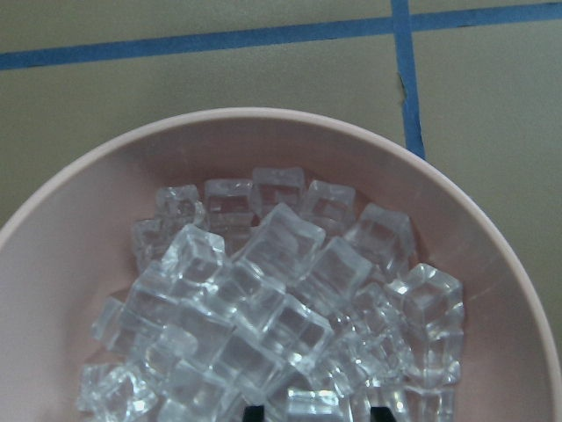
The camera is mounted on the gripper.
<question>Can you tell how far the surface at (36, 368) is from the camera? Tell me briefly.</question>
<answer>Somewhere near 16.5 centimeters.</answer>
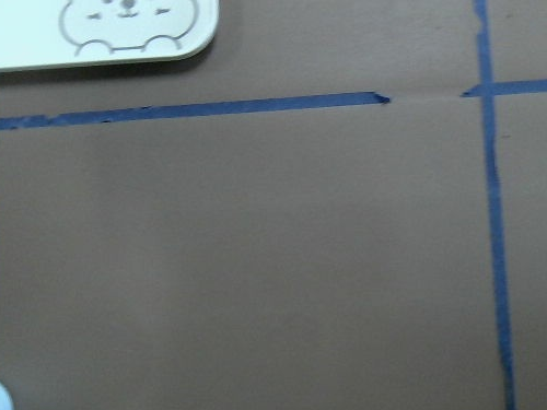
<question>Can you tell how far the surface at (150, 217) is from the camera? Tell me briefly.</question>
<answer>Somewhere near 40.0 centimeters.</answer>
